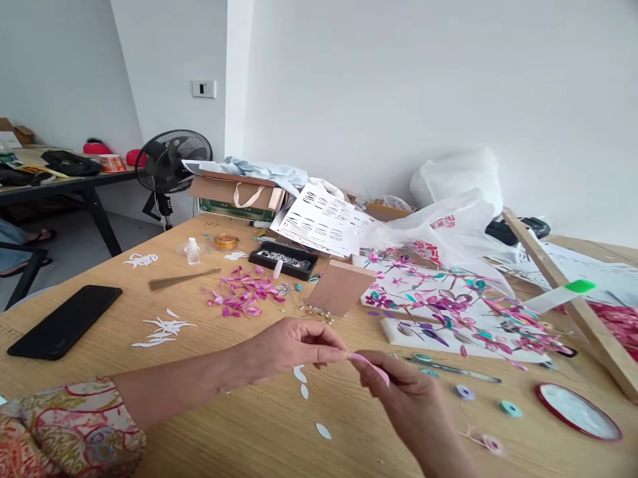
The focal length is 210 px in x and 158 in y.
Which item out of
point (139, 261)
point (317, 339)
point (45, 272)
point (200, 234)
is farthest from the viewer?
point (45, 272)

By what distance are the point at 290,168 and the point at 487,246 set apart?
1.830ft

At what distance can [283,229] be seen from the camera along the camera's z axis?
57.5 centimetres

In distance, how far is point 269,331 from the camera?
217mm

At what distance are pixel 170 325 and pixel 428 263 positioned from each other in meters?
0.67

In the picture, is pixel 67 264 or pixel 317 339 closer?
pixel 317 339

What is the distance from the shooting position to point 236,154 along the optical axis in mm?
1081

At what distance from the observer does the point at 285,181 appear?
2.138 feet

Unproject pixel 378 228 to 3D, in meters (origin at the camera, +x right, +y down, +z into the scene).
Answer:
(0.174, -0.043, 0.756)

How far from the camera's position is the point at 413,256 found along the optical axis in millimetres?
745

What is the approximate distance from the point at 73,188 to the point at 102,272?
0.97m

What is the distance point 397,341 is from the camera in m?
0.43

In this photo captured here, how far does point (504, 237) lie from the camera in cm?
104.0

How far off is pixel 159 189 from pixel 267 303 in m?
1.01

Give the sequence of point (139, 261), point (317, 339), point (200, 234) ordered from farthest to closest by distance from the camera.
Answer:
point (200, 234)
point (139, 261)
point (317, 339)

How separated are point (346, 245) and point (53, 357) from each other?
0.67 meters

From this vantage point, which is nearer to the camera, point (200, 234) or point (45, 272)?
point (200, 234)

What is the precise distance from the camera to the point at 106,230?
0.94 m

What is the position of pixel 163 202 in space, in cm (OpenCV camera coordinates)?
(-86.7, -28.3, 97.8)

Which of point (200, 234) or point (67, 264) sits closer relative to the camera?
point (200, 234)

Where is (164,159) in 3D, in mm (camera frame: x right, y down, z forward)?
(-655, -465, 742)

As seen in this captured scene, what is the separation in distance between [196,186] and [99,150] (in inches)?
50.72

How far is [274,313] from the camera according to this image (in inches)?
15.66
